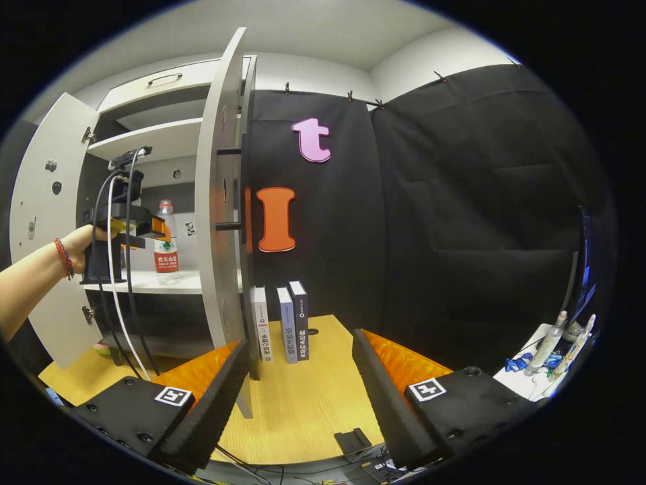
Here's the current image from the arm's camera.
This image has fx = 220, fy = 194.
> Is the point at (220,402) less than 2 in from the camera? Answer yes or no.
No
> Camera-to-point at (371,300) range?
About 42.8 in from the camera.
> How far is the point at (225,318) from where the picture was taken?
Close to 8.8 in.
